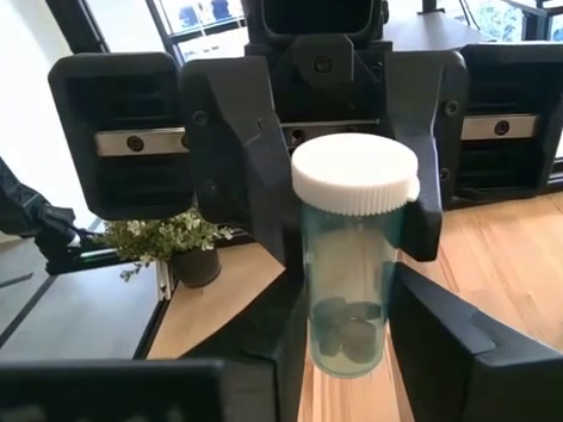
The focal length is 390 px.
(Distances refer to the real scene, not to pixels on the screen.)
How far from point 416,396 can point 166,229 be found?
1.495 feet

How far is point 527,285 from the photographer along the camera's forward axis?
450 mm

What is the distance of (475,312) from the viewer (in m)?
0.072

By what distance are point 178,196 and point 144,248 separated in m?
0.380

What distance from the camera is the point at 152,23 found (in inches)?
138.75

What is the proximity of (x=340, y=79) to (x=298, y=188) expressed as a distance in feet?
0.211

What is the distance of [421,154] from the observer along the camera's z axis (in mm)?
106

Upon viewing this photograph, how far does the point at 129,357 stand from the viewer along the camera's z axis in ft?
1.822

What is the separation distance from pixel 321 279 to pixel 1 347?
2380 millimetres

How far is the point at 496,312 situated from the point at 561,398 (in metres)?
0.461

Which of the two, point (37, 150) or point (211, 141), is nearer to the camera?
point (211, 141)

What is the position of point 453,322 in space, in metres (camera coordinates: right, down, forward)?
(0.032, 0.020, 0.068)

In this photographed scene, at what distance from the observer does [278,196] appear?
0.103 metres

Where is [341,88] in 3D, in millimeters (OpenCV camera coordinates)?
(21, -42, 132)

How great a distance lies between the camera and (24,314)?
2.113m

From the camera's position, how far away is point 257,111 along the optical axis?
123mm

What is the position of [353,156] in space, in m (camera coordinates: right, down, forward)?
(0.016, -0.012, 0.084)

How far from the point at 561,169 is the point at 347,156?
2.260 ft

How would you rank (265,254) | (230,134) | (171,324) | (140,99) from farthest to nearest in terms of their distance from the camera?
(265,254)
(171,324)
(140,99)
(230,134)

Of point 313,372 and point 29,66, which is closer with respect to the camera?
point 313,372

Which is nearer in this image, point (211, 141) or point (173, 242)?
point (211, 141)

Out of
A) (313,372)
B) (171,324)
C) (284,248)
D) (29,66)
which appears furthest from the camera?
(29,66)

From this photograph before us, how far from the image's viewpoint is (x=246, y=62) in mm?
129
